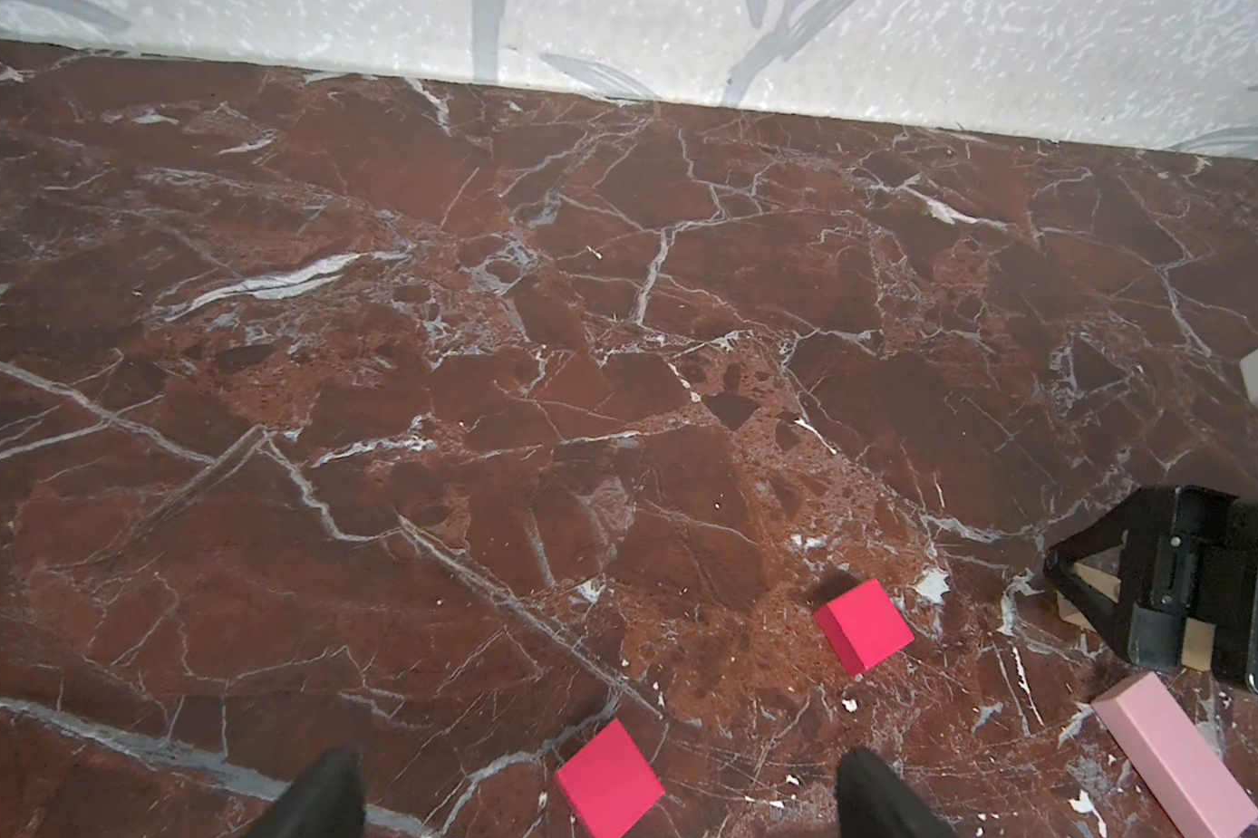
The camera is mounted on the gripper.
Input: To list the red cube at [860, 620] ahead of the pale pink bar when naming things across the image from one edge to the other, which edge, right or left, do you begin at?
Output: left
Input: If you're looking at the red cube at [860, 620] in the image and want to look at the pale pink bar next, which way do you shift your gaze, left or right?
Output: right
